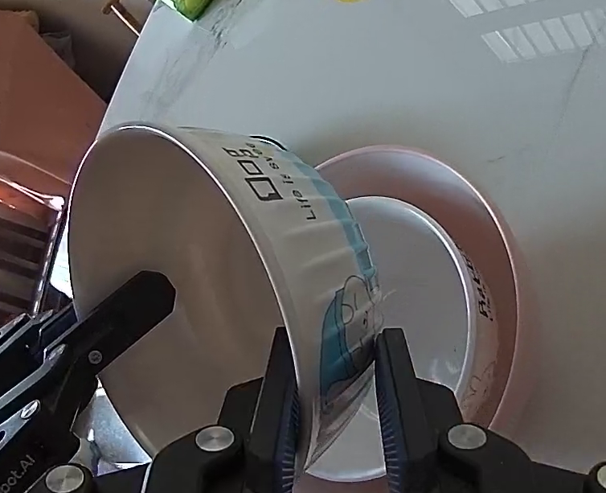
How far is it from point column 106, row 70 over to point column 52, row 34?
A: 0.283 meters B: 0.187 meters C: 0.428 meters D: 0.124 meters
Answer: C
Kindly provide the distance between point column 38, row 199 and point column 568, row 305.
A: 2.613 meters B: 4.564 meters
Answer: A
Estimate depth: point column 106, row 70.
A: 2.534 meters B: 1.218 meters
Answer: A
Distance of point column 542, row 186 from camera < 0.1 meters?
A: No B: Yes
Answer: A
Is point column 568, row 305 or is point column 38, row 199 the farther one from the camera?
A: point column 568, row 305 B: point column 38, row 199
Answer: B
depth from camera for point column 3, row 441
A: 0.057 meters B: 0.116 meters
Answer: B
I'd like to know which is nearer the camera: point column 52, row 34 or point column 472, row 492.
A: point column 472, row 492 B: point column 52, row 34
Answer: A
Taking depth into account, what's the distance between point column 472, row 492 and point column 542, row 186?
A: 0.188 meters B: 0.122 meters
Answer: A
